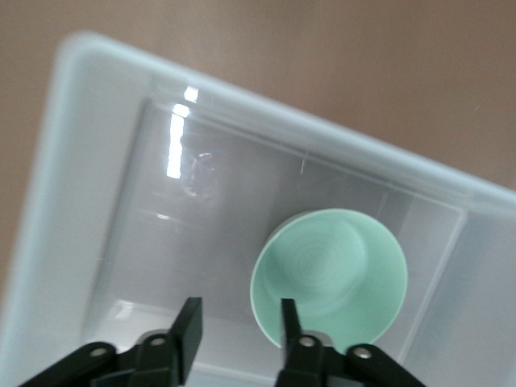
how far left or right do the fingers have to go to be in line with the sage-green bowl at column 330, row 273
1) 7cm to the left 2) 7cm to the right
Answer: 2)
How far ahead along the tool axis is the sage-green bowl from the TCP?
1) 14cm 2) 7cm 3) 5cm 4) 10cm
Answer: 4)
